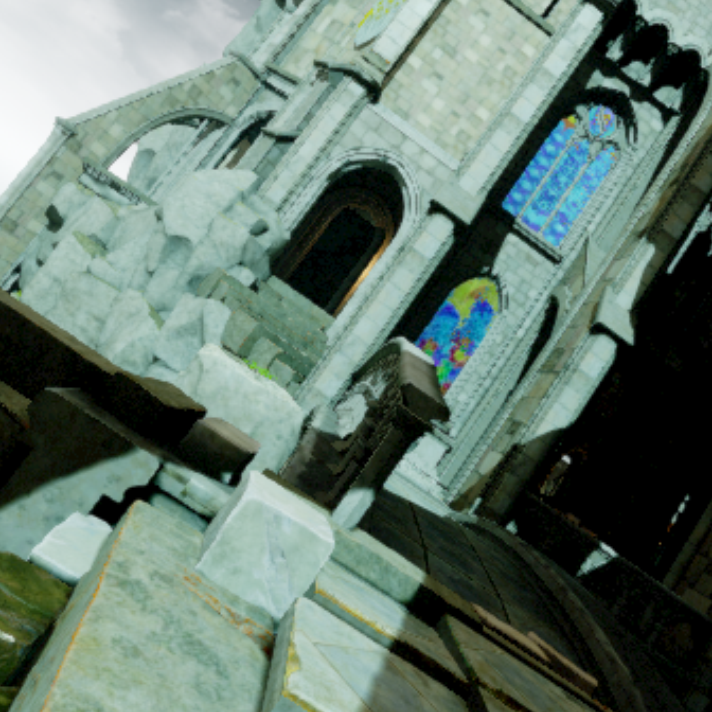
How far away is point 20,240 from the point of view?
937 inches

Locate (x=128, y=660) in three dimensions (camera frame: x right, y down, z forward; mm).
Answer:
(-726, 992, 2372)

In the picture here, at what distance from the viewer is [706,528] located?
1587 centimetres

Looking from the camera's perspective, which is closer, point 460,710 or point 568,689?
point 460,710

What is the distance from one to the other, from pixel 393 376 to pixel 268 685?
15.7ft

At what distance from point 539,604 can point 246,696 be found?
224 inches

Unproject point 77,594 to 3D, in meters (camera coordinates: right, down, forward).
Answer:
(-1.15, 1.00, 3.07)

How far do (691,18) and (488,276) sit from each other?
9.81 metres

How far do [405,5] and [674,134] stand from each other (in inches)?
352

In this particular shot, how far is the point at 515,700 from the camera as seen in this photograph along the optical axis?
331 centimetres

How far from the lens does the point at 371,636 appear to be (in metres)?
3.20

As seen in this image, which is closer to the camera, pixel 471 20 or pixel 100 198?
pixel 471 20

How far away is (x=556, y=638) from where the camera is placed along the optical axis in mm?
6550

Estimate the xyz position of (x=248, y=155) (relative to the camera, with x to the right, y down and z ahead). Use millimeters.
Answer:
(-2932, -5769, 19809)

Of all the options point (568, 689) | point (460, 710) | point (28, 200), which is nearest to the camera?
point (460, 710)

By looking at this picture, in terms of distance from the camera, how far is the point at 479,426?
62.7 ft

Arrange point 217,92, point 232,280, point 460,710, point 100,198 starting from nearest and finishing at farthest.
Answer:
1. point 460,710
2. point 232,280
3. point 100,198
4. point 217,92

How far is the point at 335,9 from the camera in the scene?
86.6 ft

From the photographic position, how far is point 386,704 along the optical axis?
2.58 meters

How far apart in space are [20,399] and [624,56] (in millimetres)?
20686

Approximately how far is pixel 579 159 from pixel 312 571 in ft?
83.9

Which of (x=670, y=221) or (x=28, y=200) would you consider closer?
(x=670, y=221)

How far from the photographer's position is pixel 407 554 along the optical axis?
6.14m
